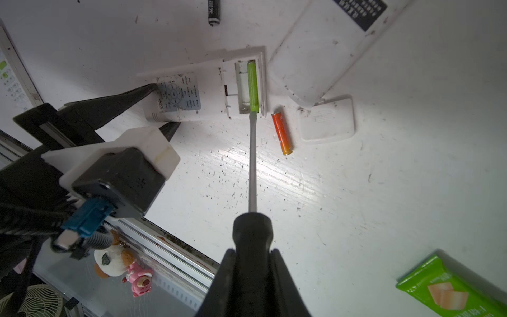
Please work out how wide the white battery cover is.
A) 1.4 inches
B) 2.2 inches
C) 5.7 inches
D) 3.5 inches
A
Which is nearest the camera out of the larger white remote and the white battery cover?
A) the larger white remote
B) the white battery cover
A
